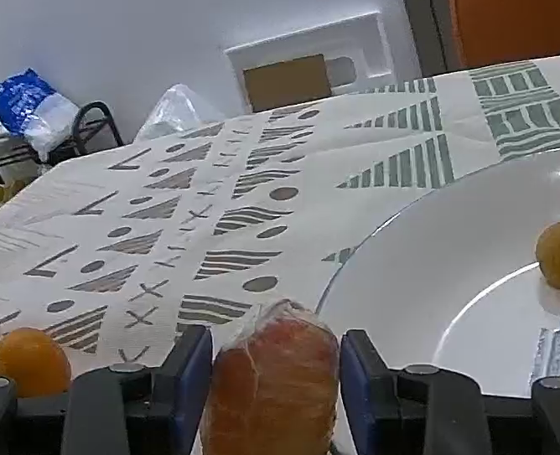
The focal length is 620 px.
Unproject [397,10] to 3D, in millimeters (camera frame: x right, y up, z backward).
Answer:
(321, 587, -1610)

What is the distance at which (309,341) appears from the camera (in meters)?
0.126

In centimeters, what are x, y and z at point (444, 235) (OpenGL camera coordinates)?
(7.1, -0.4, -26.4)

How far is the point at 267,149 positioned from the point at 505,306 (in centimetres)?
26.9

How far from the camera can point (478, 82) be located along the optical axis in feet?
1.537

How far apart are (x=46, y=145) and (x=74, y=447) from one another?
192.7 centimetres

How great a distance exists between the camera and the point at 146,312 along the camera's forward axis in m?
0.326

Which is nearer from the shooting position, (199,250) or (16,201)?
(199,250)

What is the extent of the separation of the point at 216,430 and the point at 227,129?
0.456 metres

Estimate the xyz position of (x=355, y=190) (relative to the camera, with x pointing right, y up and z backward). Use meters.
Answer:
(0.045, 0.022, -0.378)

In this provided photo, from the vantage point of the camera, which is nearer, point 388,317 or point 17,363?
point 388,317

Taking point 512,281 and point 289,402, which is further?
point 512,281

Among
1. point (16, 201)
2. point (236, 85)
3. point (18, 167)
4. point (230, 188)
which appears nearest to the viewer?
point (230, 188)

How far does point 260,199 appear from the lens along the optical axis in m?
0.404

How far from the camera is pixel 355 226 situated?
0.341m

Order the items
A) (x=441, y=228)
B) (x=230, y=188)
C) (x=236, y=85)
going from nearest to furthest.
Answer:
(x=441, y=228), (x=230, y=188), (x=236, y=85)

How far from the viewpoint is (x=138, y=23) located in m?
1.803

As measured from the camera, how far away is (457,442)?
0.074 metres

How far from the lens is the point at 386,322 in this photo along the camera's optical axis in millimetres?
234

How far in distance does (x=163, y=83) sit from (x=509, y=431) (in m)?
1.903

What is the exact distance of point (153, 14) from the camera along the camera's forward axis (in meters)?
1.776

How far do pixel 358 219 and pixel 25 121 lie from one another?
175.0cm

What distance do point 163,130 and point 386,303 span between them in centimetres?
154.1
